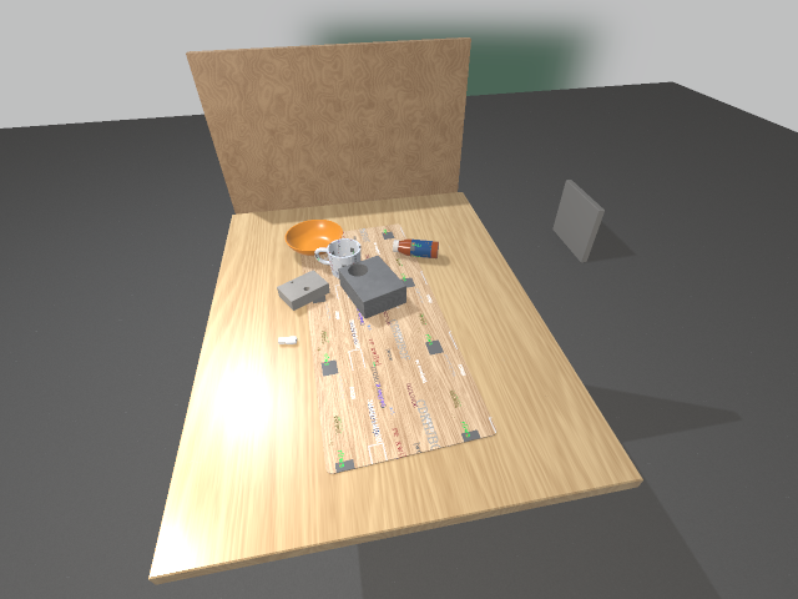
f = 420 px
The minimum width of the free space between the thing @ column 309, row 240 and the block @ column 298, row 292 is 6 centimeters.
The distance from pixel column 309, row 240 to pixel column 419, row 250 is 30 centimeters.
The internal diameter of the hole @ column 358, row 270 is 4 centimeters.
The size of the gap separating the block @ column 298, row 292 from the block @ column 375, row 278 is 3 centimeters.
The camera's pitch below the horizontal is 42 deg.
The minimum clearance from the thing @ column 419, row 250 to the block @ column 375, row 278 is 7 centimeters.
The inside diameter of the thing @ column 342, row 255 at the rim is 7 centimeters.
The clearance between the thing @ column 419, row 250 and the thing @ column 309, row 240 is 13 centimeters.
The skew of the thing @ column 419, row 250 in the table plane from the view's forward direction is 79 deg.
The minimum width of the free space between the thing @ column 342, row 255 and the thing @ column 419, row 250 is 9 centimeters.
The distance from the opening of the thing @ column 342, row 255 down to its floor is 6 centimeters.
